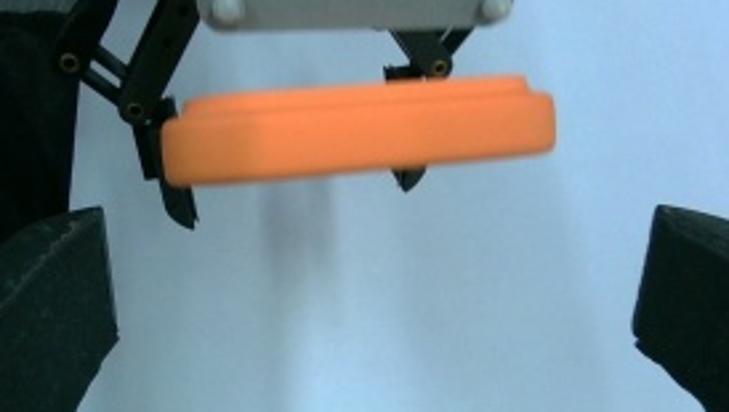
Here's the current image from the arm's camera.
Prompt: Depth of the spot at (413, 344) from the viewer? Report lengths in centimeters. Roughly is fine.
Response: 27 cm, roughly.

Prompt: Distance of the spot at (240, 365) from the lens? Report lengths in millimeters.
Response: I'd say 252 mm.

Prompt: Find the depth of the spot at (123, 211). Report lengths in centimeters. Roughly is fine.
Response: Close to 26 cm.

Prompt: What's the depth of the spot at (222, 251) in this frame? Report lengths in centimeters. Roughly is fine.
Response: 27 cm.

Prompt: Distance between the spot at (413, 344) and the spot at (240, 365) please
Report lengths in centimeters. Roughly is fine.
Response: 8 cm

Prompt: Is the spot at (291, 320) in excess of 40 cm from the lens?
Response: no

